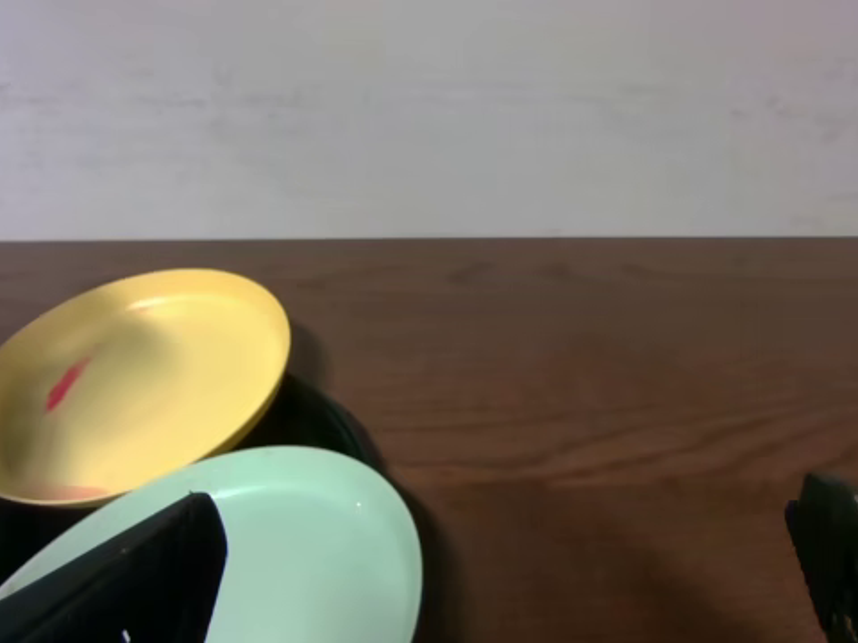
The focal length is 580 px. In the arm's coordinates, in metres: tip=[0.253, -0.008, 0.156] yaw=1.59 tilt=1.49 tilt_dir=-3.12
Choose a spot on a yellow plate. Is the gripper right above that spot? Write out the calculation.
Yellow plate: pixel (124, 383)
Spot straight below the gripper: below the image
Gap right in the image: about -0.229 m
Gap up in the image: about 0.226 m
Image right, in the arm's axes = (cos(yaw), sin(yaw)) = (cos(1.59), sin(1.59)) = (-0.019, 1.000)
Image up, in the arm's axes = (-sin(yaw), cos(yaw)) = (-1.000, -0.019)
Move = gap right * image right + gap up * image up = -0.229 * (-0.019, 1.000) + 0.226 * (-1.000, -0.019) = (-0.222, -0.233) m
Target = tip + move = (0.253, -0.008) + (-0.222, -0.233) = (0.031, -0.241) m
Distance to move = sqrt((-0.222)^2 + (-0.233)^2) = 0.322 m
Lined up (within 0.02 m)? 0.322 >= 0.02, so no
